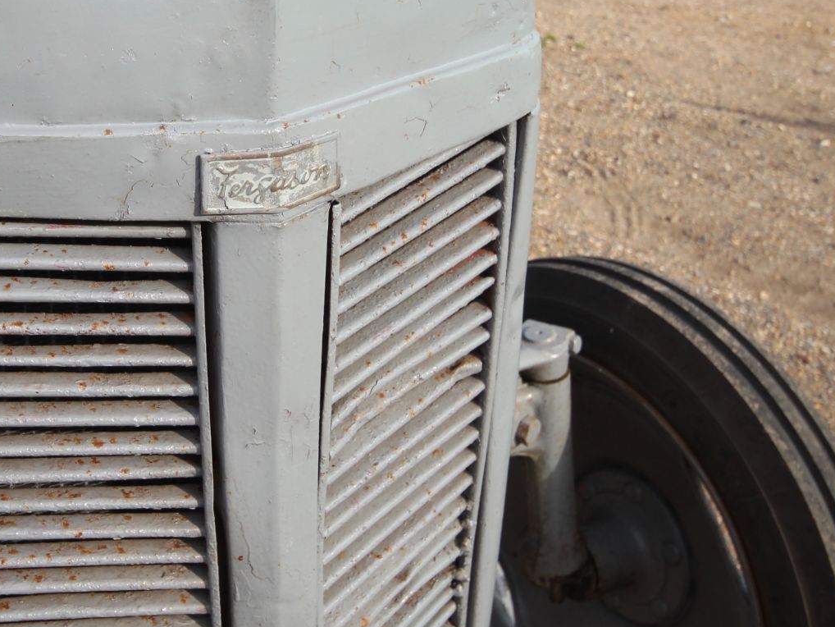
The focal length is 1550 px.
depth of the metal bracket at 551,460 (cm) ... 127
